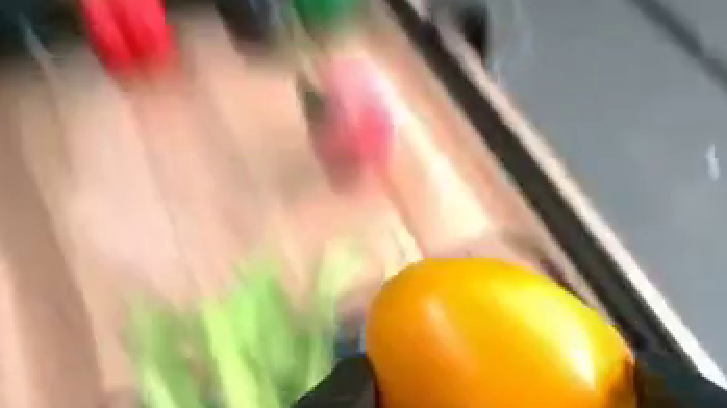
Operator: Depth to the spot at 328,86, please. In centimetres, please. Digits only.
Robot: 51.2
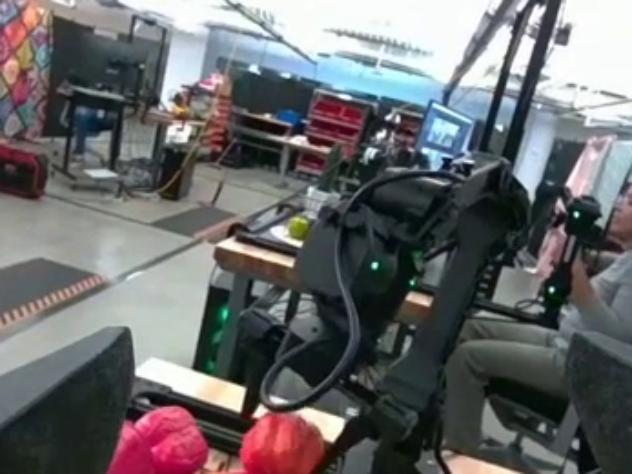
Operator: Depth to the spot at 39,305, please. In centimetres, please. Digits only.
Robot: 304.8
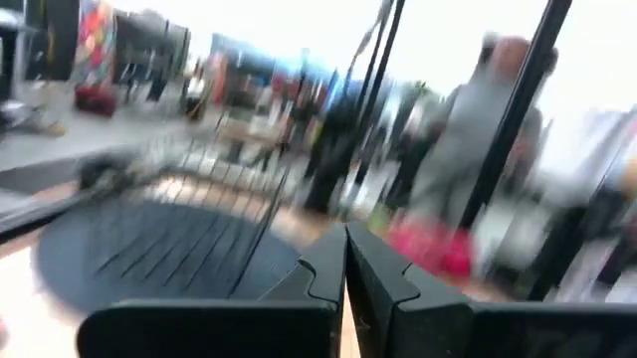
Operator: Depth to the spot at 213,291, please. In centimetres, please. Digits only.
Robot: 40.4
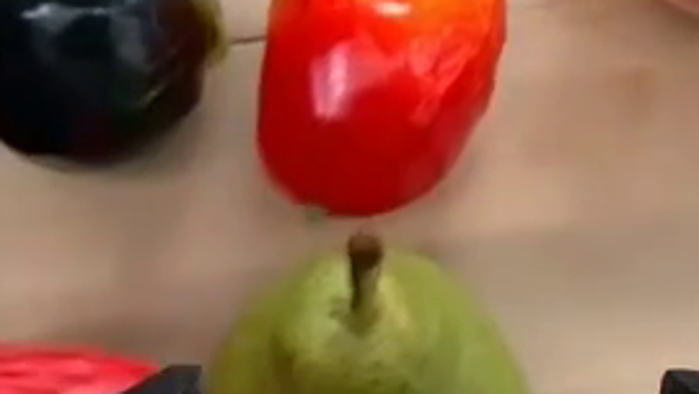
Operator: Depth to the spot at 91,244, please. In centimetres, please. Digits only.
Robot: 24.3
